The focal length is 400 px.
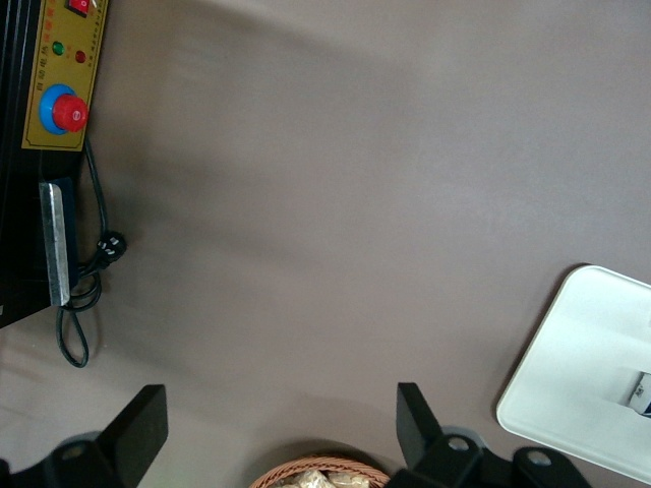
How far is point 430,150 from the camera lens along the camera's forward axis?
0.488m

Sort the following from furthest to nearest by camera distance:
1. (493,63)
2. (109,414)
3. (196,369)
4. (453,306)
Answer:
(109,414), (196,369), (453,306), (493,63)

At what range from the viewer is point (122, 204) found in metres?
0.521

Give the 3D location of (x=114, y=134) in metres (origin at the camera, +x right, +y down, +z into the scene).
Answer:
(-0.273, -0.146, 0.500)

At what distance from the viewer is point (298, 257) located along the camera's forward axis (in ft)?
1.716

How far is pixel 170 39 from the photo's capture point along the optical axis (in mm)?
477

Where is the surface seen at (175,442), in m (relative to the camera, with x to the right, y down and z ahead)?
(-0.235, 0.297, 0.603)

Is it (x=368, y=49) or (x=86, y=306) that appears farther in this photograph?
(x=86, y=306)

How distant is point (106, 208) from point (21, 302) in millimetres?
147

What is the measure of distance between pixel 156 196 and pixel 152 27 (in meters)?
0.204

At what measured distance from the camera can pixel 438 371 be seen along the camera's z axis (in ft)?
1.782

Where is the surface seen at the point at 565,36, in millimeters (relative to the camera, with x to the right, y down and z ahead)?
(275, -248, 456)

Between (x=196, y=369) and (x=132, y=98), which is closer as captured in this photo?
(x=132, y=98)

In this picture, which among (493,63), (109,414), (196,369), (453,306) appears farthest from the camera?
(109,414)

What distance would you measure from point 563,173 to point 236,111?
1.352 ft

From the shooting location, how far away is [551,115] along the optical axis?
0.473 m

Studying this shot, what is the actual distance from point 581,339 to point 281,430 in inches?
17.06

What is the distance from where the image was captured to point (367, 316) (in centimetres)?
53.4

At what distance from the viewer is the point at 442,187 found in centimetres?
49.6

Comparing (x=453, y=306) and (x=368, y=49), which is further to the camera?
(x=453, y=306)

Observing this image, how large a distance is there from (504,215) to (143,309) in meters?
0.501

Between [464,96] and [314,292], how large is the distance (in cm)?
30.9

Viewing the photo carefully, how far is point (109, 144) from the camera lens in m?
0.504
